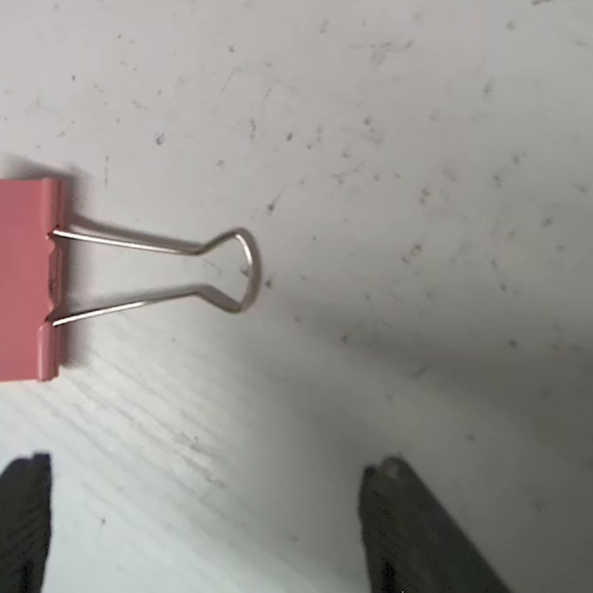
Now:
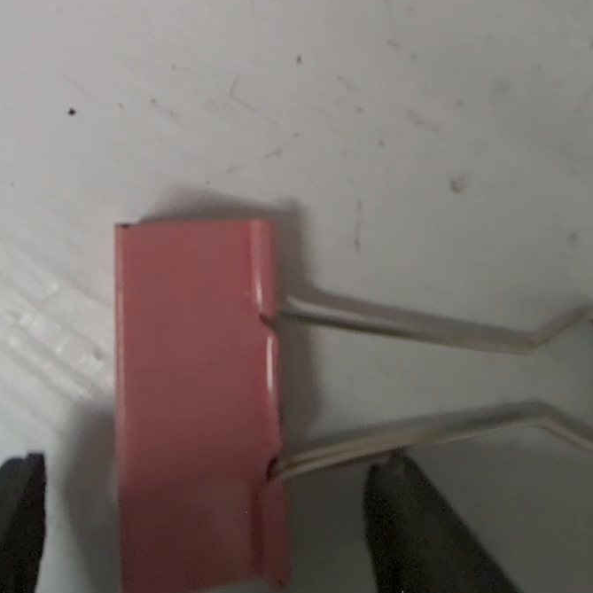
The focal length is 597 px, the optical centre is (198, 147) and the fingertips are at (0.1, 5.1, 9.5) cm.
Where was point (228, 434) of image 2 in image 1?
[20, 297]
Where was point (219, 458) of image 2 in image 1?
[15, 311]
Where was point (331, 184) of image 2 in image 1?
[91, 149]
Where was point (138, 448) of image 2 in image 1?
out of view
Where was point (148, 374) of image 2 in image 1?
out of view
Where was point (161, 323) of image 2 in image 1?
out of view
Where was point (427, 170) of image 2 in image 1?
[143, 133]
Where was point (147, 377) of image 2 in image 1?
out of view
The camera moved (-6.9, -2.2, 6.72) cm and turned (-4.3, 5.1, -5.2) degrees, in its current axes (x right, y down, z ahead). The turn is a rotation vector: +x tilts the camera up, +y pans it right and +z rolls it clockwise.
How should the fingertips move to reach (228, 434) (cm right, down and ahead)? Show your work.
Match in image 1: (20, 297)
Lens distortion: small
Corrected for the turn = (20, 297) rotated by (4.3, -5.1, 5.2) degrees = (-48, 235)
Shift in x = -48 - 228 = -276 px
Pixels from centre = -48 - 198 = -246 px
Depth = (focal length * move right - pixels from centre * move ahead) / shift = (597 * (-6.9) - (-246) * 6.72) / (-276) = (-4119.3 - (-1653.12)) / (-276) = -2466.18 / (-276) = 8.9 cm
Right of the camera ~ 0.4 cm
Down from the camera ~ 4.0 cm
From the fingertips = (right, down, depth) - fingertips = (0.4, 4.0, 8.9) - (0.1, 5.1, 9.5) = (0.3, -1.1, -0.6) cm
If I closed now, would that point be between the fingertips? maybe
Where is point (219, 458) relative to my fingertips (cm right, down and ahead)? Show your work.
Match in image 1: (15, 311)
Lens distortion: small
Corrected for the turn = (15, 311) rotated by (4.3, -5.1, 5.2) degrees = (-54, 248)
Shift in x = -54 - 219 = -273 px
Pixels from centre = -54 - 198 = -252 px
Depth = (focal length * move right - pixels from centre * move ahead) / shift = (597 * (-6.9) - (-252) * 6.72) / (-273) = (-4119.3 - (-1693.44)) / (-273) = -2425.86 / (-273) = 8.9 cm
Right of the camera ~ 0.3 cm
Down from the camera ~ 4.3 cm
From the fingertips = (right, down, depth) - fingertips = (0.3, 4.3, 8.9) - (0.1, 5.1, 9.5) = (0.2, -0.8, -0.6) cm
If I closed now, would that point be between the fingertips? yes
